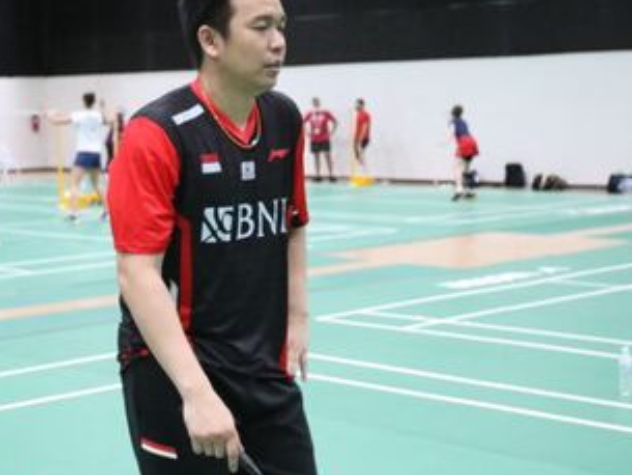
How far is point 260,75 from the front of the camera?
10.9 ft

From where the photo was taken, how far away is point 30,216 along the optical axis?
21947 millimetres

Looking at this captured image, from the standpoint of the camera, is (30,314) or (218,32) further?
(30,314)

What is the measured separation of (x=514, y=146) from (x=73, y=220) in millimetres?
12434

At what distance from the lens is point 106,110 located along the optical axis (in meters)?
36.8

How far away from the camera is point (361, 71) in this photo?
31443mm

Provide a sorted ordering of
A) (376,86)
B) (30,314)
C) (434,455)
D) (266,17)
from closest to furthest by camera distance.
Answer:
(266,17) < (434,455) < (30,314) < (376,86)

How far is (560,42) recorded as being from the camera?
28035 mm

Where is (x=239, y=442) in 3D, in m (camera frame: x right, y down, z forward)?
(-0.19, 0.51, 3.14)

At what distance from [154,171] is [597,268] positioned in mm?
12010

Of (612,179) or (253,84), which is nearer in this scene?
(253,84)

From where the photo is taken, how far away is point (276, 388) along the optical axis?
3.44 m

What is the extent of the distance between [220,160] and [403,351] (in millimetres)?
6587

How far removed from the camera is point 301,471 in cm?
345

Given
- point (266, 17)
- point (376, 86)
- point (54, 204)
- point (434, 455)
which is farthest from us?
point (376, 86)

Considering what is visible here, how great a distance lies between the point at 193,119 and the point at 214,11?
1.00 feet

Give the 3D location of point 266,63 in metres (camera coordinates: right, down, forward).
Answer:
(-0.13, -0.46, 3.29)

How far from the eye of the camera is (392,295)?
41.1 ft

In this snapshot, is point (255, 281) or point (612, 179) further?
point (612, 179)

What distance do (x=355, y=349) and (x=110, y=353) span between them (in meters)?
1.90

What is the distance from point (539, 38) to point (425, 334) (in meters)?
19.1

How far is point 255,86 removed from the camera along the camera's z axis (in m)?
3.33

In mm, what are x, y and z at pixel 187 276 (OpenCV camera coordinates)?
(-341, 104, 3296)
